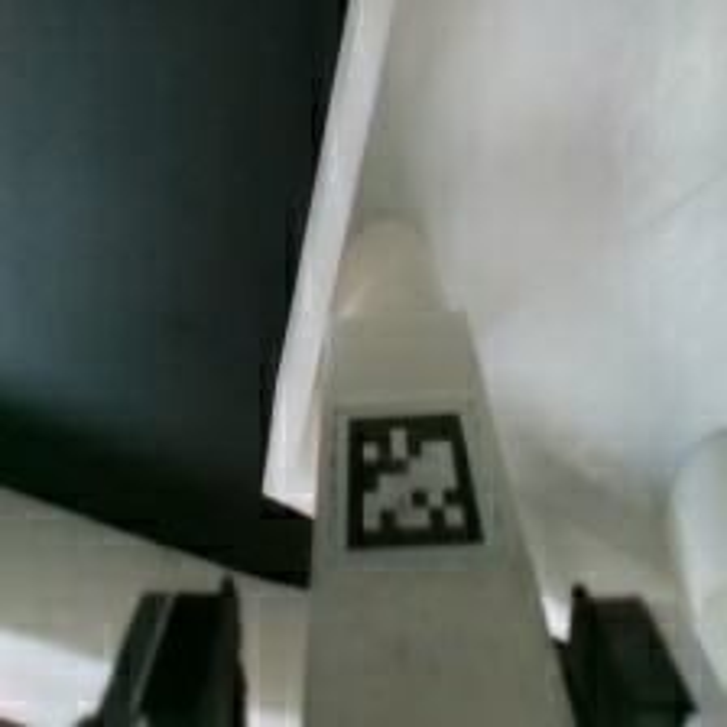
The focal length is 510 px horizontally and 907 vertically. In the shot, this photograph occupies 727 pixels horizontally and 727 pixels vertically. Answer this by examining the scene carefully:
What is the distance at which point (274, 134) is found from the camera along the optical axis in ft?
0.438

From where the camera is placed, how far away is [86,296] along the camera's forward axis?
0.144 m

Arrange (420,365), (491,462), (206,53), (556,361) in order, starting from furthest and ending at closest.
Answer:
(556,361)
(206,53)
(420,365)
(491,462)

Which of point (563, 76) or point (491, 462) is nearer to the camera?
point (491, 462)

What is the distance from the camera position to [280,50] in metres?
0.128

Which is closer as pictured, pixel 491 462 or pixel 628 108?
pixel 491 462

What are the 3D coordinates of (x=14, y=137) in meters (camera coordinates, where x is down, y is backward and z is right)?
(-0.032, -0.132, -0.091)

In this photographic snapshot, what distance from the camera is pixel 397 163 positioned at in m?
0.136

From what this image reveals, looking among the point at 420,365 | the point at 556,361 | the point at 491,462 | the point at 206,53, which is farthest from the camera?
the point at 556,361

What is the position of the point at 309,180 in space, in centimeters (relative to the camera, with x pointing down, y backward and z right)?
(-2.7, -13.7, -1.6)

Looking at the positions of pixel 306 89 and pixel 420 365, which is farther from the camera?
pixel 306 89

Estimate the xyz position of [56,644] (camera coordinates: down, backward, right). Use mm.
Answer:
(45, -144, -88)

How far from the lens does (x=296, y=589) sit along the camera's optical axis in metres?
0.176

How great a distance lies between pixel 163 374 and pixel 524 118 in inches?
4.30

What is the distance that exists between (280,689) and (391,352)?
0.301 feet

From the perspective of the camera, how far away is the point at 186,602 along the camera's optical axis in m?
0.081

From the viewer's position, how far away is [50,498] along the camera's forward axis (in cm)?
16.2

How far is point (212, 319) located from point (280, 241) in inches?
0.96

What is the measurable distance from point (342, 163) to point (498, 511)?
0.195 ft

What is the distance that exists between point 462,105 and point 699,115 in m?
0.063

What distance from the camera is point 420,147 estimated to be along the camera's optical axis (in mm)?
135

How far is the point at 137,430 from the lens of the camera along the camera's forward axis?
156 millimetres

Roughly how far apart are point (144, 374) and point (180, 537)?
0.114ft
